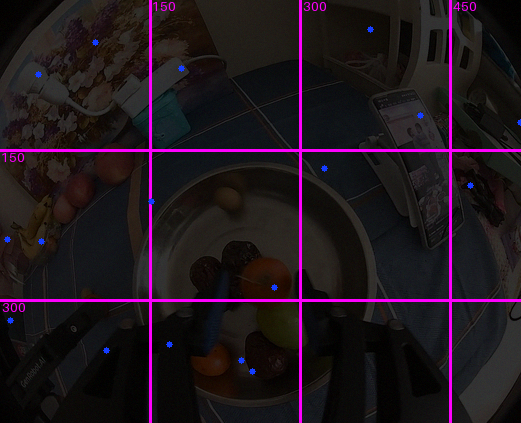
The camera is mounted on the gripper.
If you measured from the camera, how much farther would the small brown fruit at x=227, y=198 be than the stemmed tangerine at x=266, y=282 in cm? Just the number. 9.2
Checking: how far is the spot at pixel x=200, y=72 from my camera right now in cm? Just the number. 27.4
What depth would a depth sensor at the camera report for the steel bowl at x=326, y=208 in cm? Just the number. 17.4
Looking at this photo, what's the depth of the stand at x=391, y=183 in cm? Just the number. 18.5
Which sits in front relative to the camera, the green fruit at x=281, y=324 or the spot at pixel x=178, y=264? green fruit at x=281, y=324
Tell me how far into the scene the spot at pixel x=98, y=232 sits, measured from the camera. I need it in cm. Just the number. 25.8
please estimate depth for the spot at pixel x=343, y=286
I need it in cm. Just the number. 15.6
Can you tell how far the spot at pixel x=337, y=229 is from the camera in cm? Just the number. 16.8
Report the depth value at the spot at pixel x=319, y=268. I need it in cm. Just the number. 17.2
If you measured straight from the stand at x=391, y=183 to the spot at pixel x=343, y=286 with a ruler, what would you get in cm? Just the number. 12.8
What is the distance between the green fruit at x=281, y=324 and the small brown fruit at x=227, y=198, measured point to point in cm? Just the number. 12.7
